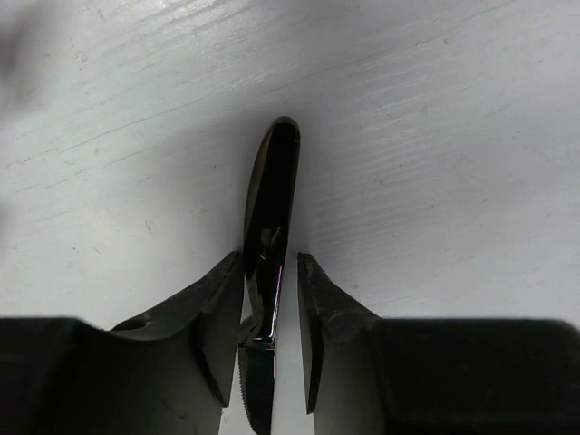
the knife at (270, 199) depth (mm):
127
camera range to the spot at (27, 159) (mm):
127
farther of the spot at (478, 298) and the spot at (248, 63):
spot at (478, 298)
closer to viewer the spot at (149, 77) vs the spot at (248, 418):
spot at (149, 77)
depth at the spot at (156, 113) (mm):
116
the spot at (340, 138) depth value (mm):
120
